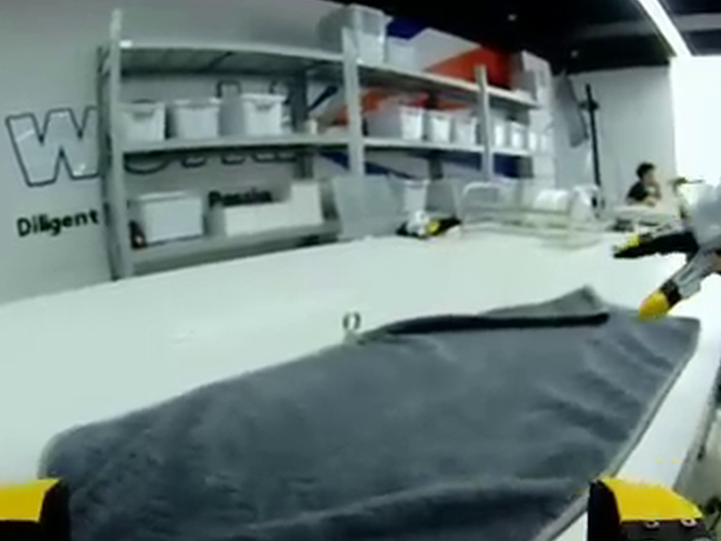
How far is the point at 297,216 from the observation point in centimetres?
283.6

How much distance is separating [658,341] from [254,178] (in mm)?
2959

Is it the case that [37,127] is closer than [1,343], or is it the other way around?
[1,343]

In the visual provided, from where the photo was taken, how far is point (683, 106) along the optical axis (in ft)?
13.75

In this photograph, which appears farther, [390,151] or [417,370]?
[390,151]

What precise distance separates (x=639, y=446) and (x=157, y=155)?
292.0 cm

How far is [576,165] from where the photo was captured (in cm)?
491.2

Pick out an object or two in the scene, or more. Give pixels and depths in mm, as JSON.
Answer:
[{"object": "white table", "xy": [170, 347], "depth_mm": 542}]

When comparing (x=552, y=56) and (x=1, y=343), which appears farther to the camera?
(x=552, y=56)

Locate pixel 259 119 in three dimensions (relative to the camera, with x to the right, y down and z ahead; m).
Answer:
(-0.567, -0.868, 2.417)

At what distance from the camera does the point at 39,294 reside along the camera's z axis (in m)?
2.19

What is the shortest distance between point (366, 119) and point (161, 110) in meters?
1.74

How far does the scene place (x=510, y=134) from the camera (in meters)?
4.11

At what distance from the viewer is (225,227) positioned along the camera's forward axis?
2.55 meters

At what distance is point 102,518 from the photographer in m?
0.21

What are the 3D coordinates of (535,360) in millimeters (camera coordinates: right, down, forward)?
(182, 90, 433)

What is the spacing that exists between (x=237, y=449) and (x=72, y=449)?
140 millimetres

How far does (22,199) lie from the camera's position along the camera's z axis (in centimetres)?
206.9
